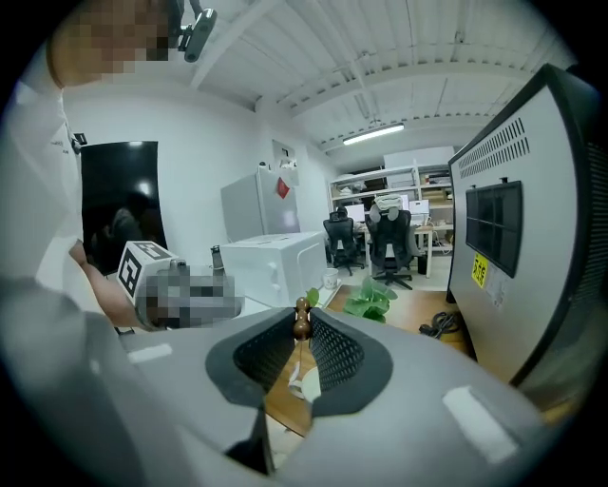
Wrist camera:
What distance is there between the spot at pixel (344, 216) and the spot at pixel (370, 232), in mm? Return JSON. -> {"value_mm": 726}
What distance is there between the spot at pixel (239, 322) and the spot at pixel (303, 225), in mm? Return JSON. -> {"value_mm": 2290}
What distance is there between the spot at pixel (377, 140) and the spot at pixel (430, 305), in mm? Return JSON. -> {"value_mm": 4068}
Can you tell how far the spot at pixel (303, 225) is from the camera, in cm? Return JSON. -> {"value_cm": 234}
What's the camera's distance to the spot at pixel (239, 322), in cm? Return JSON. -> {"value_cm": 7}
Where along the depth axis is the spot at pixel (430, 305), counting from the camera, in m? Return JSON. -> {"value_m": 0.40}
